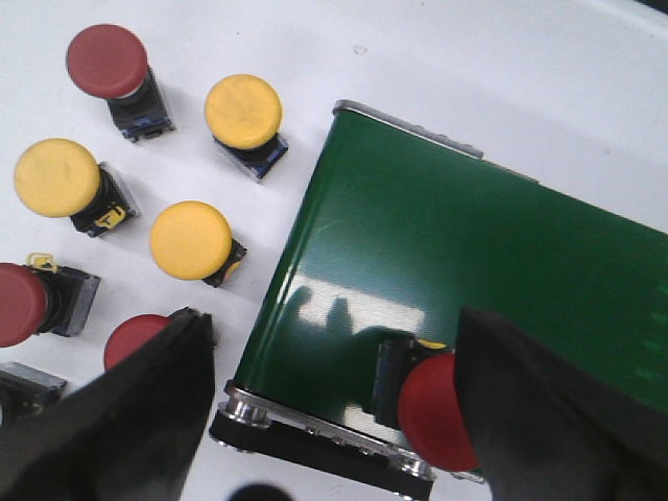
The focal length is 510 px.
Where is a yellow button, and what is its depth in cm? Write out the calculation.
Pixel: (242, 109)
Opposite edges: (205, 111), (281, 111)
Size in the image = 281 - 205 = 76 px
Actual size ~ 3.8 cm
Distance = focal length * actual size / size in the image = 510 * 3.8 / 76 = 25.5 cm
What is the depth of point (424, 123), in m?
0.343
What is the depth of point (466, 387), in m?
0.116
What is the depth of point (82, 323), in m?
0.301
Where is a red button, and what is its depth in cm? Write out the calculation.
Pixel: (108, 60)
Opposite edges: (67, 61), (146, 61)
Size in the image = 146 - 67 = 79 px
Actual size ~ 3.7 cm
Distance = focal length * actual size / size in the image = 510 * 3.7 / 79 = 23.9 cm
